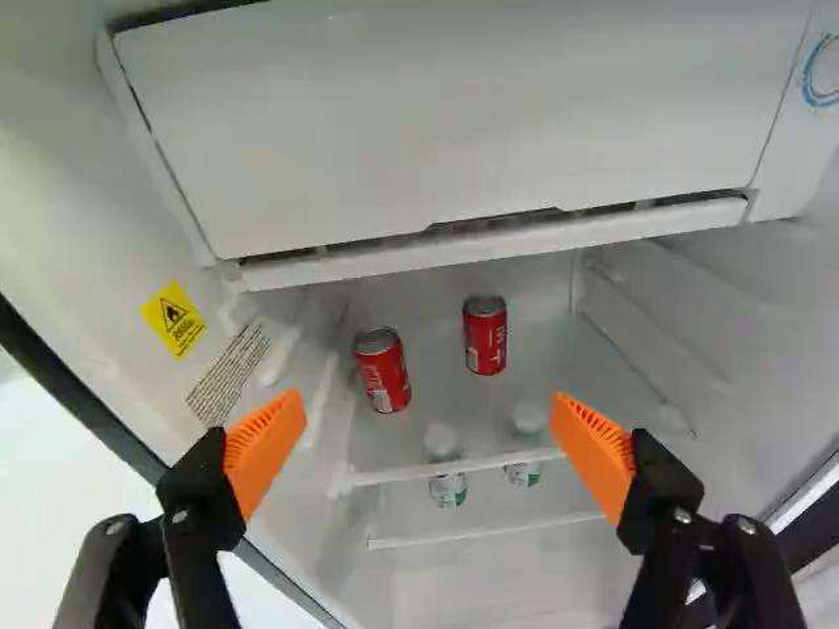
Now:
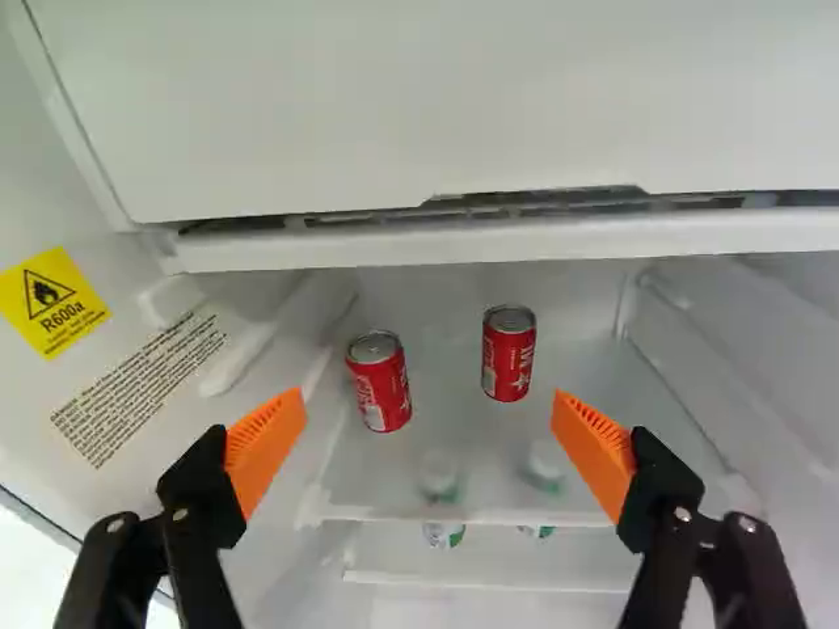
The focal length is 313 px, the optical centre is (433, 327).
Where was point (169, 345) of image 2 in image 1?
[240, 347]
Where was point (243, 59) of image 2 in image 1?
[307, 151]
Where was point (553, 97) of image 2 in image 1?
[500, 161]
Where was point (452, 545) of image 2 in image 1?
[458, 504]
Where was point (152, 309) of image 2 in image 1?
[230, 321]
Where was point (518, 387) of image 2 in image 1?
[497, 361]
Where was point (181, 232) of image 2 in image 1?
[241, 263]
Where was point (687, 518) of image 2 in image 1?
on the gripper
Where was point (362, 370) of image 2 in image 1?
[370, 360]
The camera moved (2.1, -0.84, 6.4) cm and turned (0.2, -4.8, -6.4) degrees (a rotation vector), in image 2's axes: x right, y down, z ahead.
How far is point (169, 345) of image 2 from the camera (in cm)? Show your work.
Match in image 1: (240, 347)
Lens distortion: small
Without the rotation = (240, 347) rotated by (-0.2, 4.8, 6.4) degrees = (273, 328)
Disparity in x = 273 - 169 = 104 px
Pixels from centre = 273 - 433 = -160 px
Depth = (focal length × move right - pixels from centre × move ahead) / disparity = (313 × 2.1 - (-160) × 6.4) / 104 = (657.3 - (-1024)) / 104 = 1681.3 / 104 = 16.2 cm
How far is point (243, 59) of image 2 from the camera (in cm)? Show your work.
Match in image 1: (307, 151)
Lens distortion: small
Without the rotation = (307, 151) rotated by (-0.2, 4.8, 6.4) degrees = (356, 146)
Disparity in x = 356 - 243 = 113 px
Pixels from centre = 356 - 433 = -77 px
Depth = (focal length × move right - pixels from centre × move ahead) / disparity = (313 × 2.1 - (-77) × 6.4) / 113 = (657.3 - (-492.8)) / 113 = 1150.1 / 113 = 10.2 cm
